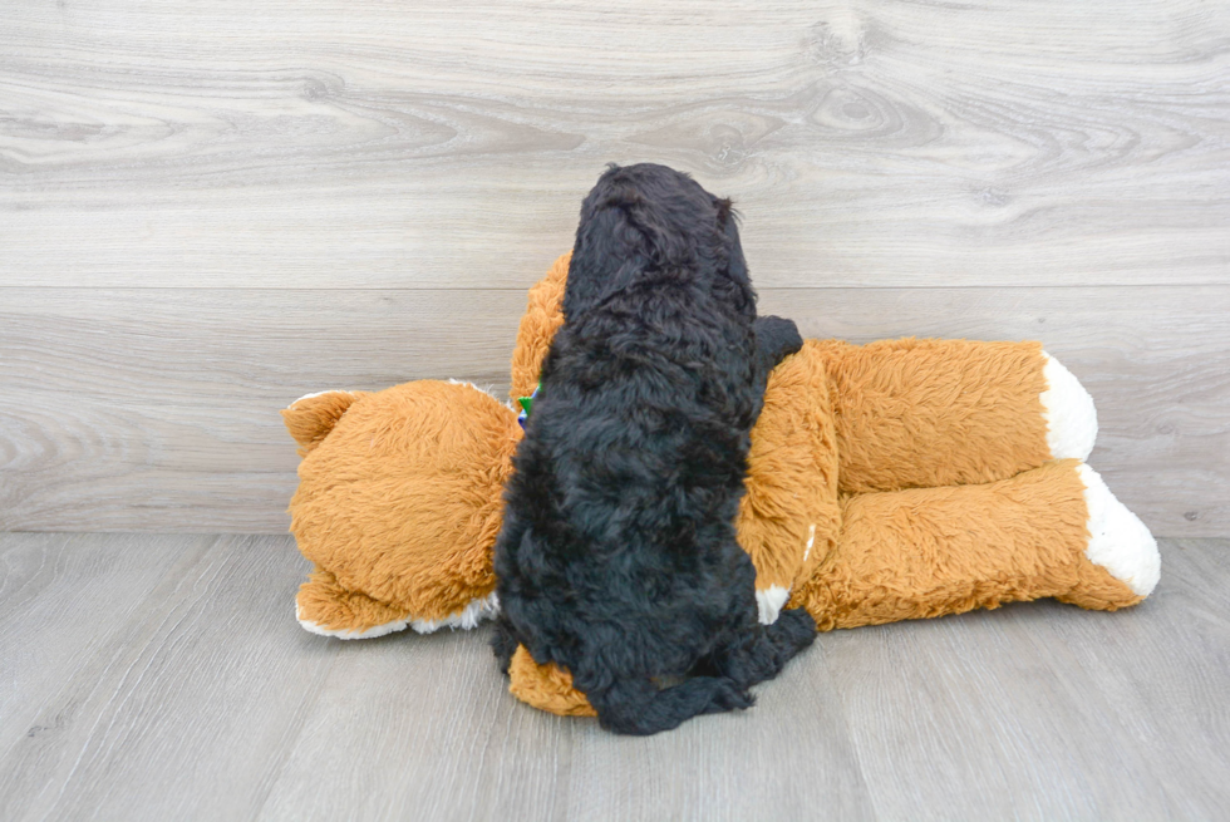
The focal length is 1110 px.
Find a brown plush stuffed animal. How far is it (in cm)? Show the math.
Pixel: (810, 512)
Edges: (295, 506), (1105, 487)
Span in the image = √((1105 − 295)² + (506 − 487)²) = 810 px
Actual span ≈ 54.8 cm
Depth = focal length × actual span ÷ span in the image = 1110 × 54.8 ÷ 810 = 75.1 cm
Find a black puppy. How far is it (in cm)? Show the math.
Pixel: (645, 466)
Edges: (635, 732), (660, 170)
Span in the image = √((660 − 635)² + (732 − 170)²) = 563 px
Actual span ≈ 33.2 cm
Depth = focal length × actual span ÷ span in the image = 1110 × 33.2 ÷ 563 = 65.5 cm
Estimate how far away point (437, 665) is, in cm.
73.9
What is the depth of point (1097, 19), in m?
0.784
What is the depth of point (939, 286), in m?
0.835
